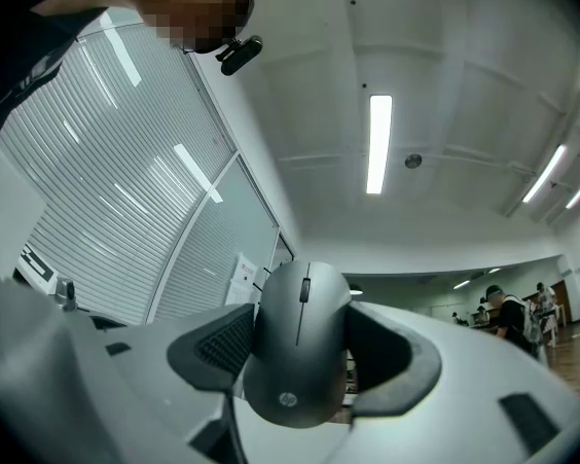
What distance is the mouse at (295, 353) from the camera at, in cm? Digits only. 7.3
Between the spot at (273, 131) and the spot at (409, 253), which is at greater depth? spot at (409, 253)
What distance separates the spot at (233, 284) from the camera, in cm? Digits only. 116.3
Does the spot at (210, 111) sit beyond the 40 cm mark from the camera? Write 1 for yes and 0 for no. 1
Could you work out the distance between the spot at (233, 284) and the mouse at (295, 353), in cm? Digits only. 122.7
Which is closer: the spot at (164, 211), the spot at (424, 271)? spot at (164, 211)
depth from camera for the spot at (312, 279)
(in cm) Digits only. 9.5
How much distance lies between the spot at (409, 253) and the spot at (164, 211), point to point, in cm? Digits only. 331.1
